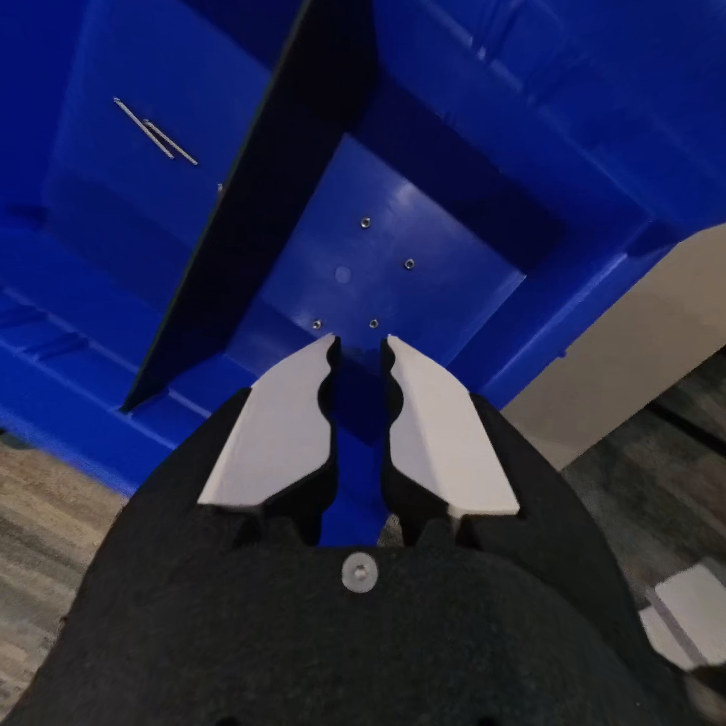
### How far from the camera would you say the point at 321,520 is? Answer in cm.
Its depth is about 15.9 cm.

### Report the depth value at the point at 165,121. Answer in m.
0.164 m, roughly.

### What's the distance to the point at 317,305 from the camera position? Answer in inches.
Roughly 7.5 in.

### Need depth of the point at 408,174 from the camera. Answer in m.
That's 0.161 m.

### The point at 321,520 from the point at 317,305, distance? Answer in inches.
They're about 4.8 in apart.

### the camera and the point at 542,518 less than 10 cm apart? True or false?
True.

